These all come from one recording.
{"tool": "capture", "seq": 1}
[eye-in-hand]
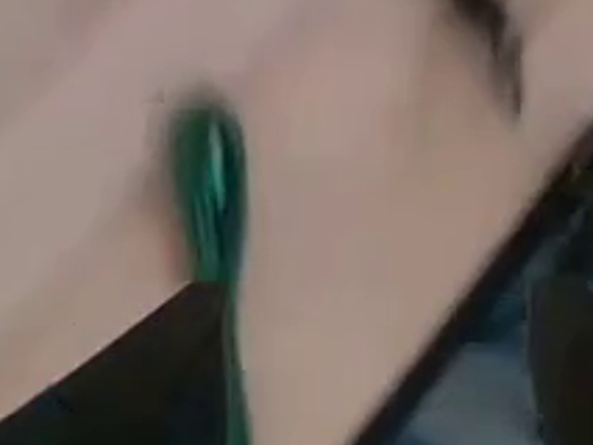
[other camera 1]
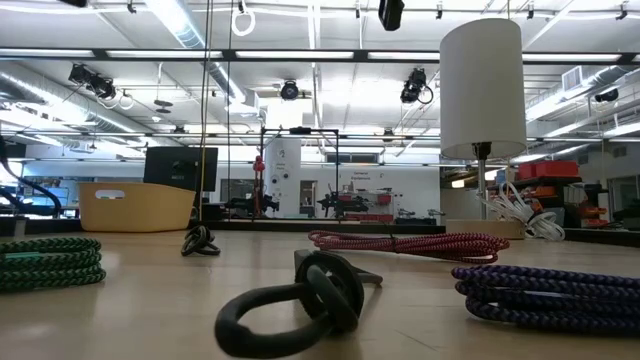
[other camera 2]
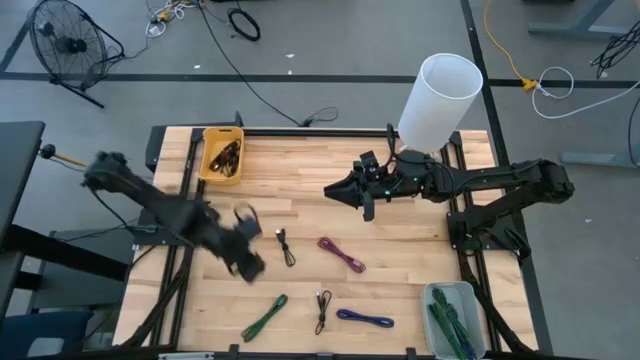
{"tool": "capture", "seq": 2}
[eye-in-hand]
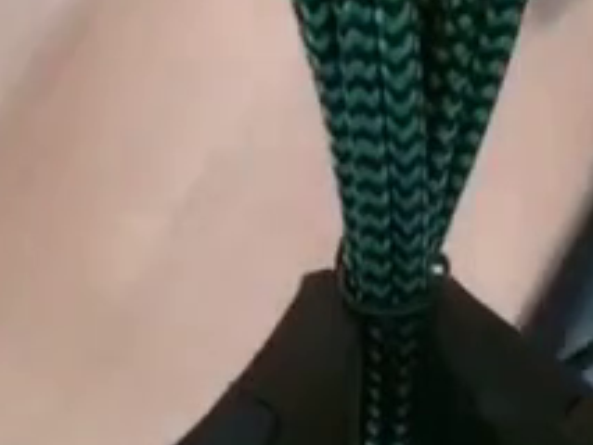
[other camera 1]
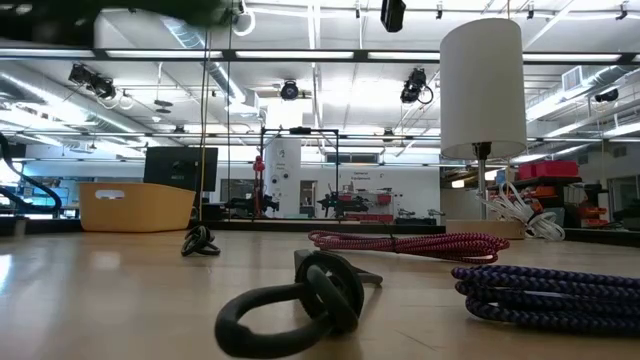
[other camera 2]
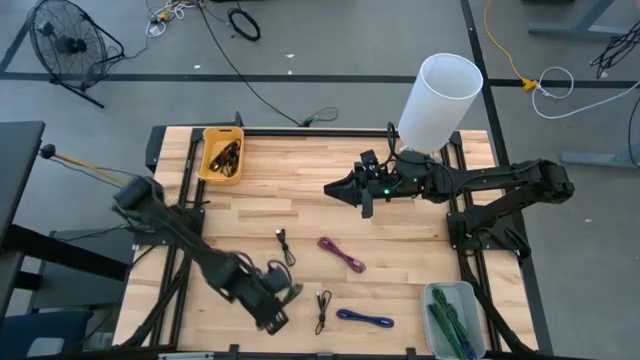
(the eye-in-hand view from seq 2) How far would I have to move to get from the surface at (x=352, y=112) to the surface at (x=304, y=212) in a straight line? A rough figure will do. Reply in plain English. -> The estimated distance from the surface at (x=304, y=212) to the surface at (x=352, y=112) is 13 centimetres.
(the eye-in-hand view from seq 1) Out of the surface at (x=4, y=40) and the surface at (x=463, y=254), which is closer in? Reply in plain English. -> Measured from the camera, the closer of the surface at (x=4, y=40) and the surface at (x=463, y=254) is the surface at (x=4, y=40).
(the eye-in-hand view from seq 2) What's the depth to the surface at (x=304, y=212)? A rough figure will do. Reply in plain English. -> The distance between the lens and the surface at (x=304, y=212) is 22 centimetres.
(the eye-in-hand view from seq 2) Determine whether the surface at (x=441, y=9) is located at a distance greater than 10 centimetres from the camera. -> no
